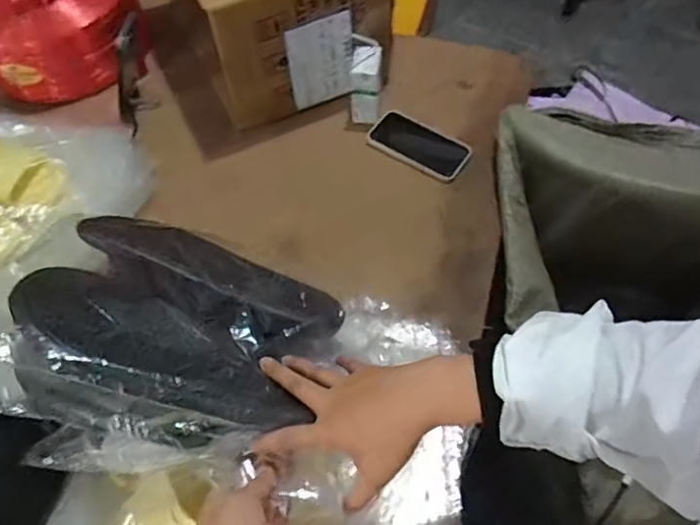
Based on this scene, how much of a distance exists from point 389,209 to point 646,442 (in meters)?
0.625

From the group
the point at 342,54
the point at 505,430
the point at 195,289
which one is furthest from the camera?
the point at 342,54

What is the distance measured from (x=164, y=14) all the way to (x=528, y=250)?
0.785 metres

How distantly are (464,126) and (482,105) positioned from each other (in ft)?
0.153

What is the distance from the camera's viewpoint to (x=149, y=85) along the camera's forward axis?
967 mm

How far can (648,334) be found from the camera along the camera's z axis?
347 mm

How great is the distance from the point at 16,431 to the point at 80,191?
1.164 ft

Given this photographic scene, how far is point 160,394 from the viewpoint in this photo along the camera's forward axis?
433mm

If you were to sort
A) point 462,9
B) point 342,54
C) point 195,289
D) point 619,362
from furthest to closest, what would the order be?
point 462,9, point 342,54, point 195,289, point 619,362

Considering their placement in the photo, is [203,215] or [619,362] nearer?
[619,362]

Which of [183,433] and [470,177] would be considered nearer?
[183,433]

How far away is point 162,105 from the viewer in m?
0.943

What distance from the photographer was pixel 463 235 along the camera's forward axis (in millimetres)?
848

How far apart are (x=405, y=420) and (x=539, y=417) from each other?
0.097 m

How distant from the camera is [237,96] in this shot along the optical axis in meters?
0.867

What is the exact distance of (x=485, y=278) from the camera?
30.88 inches

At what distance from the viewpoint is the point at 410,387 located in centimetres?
41.1

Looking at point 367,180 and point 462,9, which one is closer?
point 367,180

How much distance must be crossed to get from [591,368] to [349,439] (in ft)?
0.595

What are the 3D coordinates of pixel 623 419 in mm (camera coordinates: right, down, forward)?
(166, 95, 337)

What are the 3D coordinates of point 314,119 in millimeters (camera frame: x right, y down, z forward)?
(-58, -233, 932)

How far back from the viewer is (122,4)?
957mm

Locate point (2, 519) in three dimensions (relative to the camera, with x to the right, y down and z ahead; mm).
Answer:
(-340, 252, 576)
